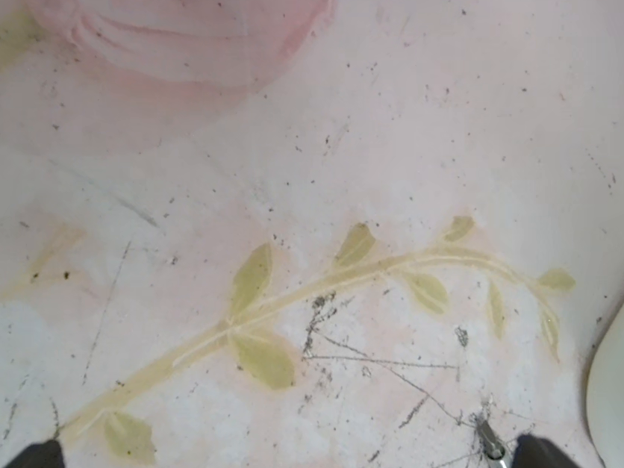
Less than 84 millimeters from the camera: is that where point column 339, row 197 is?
no

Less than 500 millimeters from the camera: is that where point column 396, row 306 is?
yes

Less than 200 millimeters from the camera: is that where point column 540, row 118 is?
no

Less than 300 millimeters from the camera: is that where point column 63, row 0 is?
yes

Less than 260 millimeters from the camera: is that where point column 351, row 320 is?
yes

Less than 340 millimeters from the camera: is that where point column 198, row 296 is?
yes

